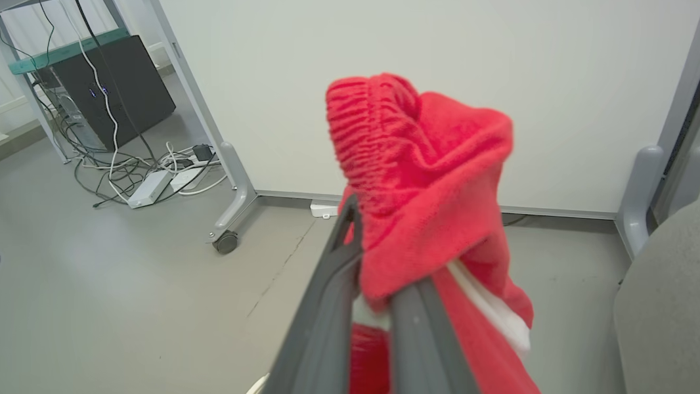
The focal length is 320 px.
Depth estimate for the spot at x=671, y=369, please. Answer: The depth of the spot at x=671, y=369 is 10.8 in.
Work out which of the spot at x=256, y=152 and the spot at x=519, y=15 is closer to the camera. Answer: Measured from the camera, the closer of the spot at x=256, y=152 and the spot at x=519, y=15 is the spot at x=519, y=15.
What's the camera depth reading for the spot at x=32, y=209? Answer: The scene depth at the spot at x=32, y=209 is 54.6 in.
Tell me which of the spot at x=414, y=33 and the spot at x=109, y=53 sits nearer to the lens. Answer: Comparing the spot at x=414, y=33 with the spot at x=109, y=53, the nearer to the camera is the spot at x=414, y=33.
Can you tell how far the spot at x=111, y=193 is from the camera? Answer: The spot at x=111, y=193 sits 52.5 in from the camera.
